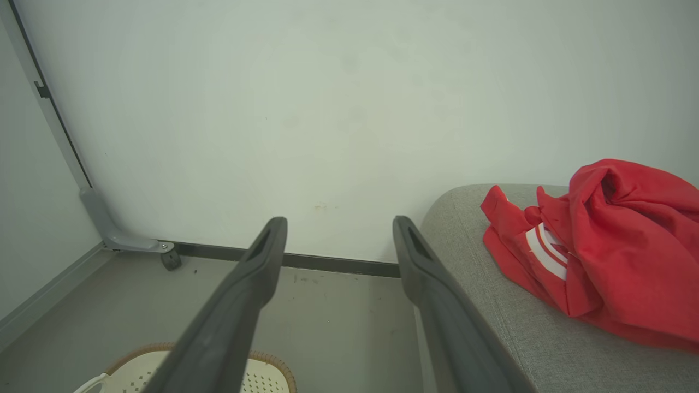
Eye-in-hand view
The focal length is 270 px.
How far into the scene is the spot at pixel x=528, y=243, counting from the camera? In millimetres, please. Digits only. 266
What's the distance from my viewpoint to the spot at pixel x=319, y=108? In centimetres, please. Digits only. 54.3
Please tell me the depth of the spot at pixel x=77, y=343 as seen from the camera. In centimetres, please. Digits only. 56.5
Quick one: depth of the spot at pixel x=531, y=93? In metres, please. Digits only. 0.473
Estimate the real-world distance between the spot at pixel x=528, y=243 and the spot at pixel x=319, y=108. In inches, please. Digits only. 17.4
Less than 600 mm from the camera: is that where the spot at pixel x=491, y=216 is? yes
